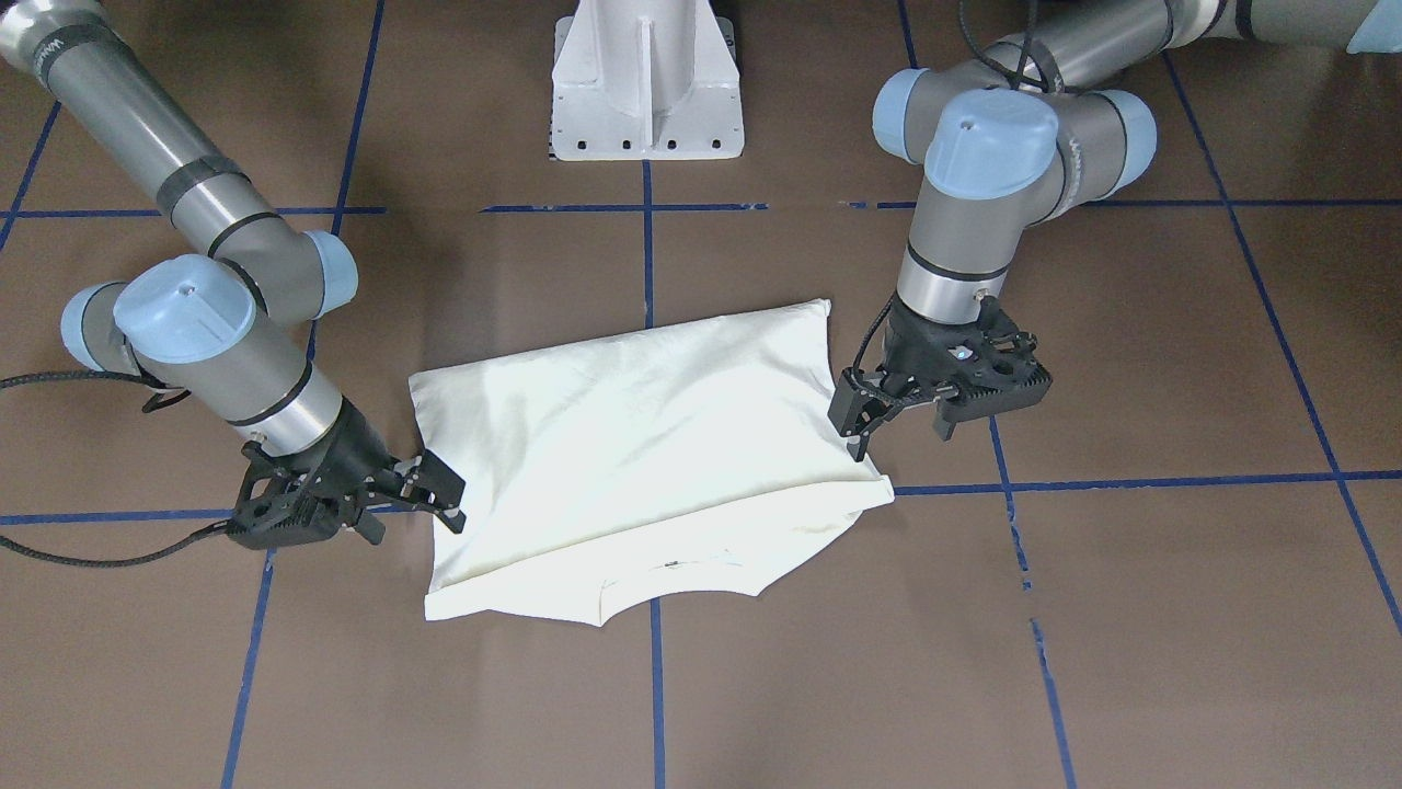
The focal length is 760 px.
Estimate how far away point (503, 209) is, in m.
0.98
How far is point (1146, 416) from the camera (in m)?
0.90
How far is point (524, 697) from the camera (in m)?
0.75
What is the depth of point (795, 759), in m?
0.73
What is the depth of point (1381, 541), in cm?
84.8
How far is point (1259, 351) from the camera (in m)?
0.95
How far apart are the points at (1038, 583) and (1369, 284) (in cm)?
66.3
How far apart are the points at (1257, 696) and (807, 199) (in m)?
0.75
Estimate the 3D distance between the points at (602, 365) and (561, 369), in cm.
4.9
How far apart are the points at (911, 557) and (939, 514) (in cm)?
6.3
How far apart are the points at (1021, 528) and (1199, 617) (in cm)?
20.1
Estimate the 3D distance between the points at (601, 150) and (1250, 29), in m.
0.73
